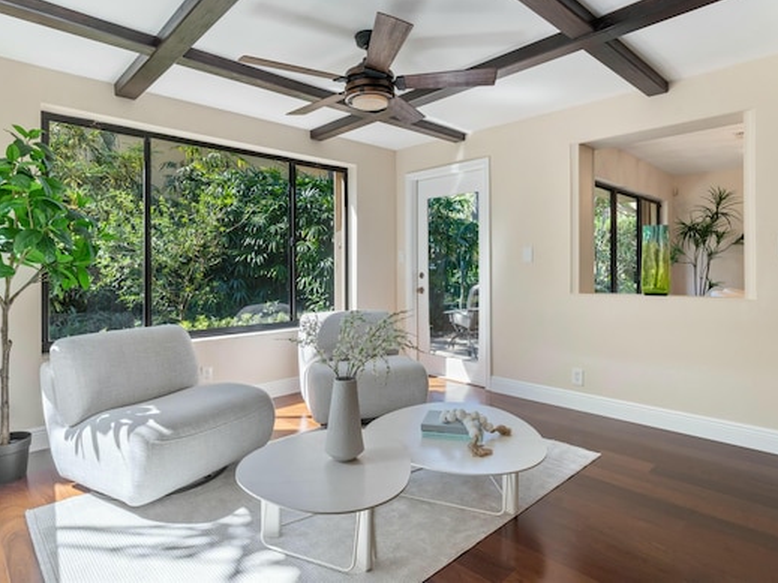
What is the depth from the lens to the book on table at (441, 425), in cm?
231.4
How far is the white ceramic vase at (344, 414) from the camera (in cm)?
190.2
